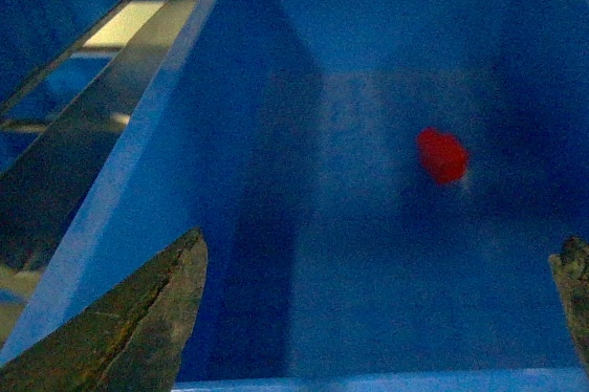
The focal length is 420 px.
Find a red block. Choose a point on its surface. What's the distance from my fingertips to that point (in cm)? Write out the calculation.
Where the fingertips would meet: at (379, 244), depth ≈ 10.1 cm
Red block: at (442, 155), depth ≈ 42.2 cm
Forward = object depth - fingertip depth = 42.2 - 10.1 = 32.1 cm
Right of the fingertips ≈ 9.2 cm
Down from the fingertips ≈ -1.6 cm
Total distance = √(forward² + right² + down²) = √(32.1² + 9.2² + (-1.6)²) = 33.4 cm
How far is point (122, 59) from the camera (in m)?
0.565
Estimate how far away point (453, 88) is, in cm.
56.4
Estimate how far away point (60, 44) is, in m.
0.680
